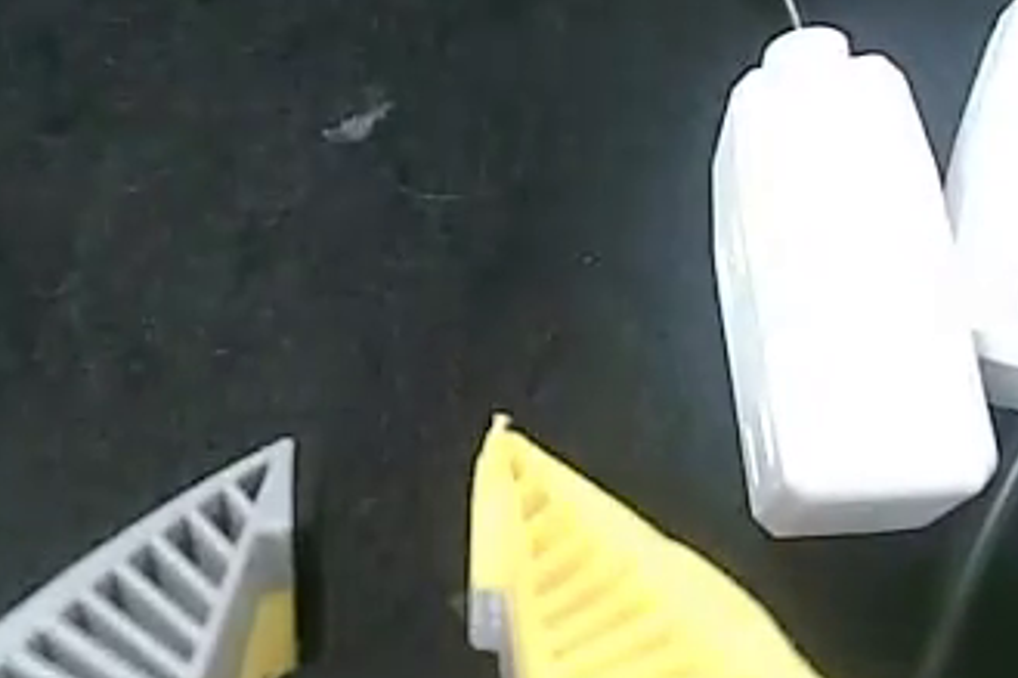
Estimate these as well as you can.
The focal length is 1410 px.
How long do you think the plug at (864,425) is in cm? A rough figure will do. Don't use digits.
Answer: five centimetres
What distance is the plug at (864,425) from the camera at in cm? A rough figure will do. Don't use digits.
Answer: fourteen centimetres
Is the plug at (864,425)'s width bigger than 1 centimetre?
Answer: yes
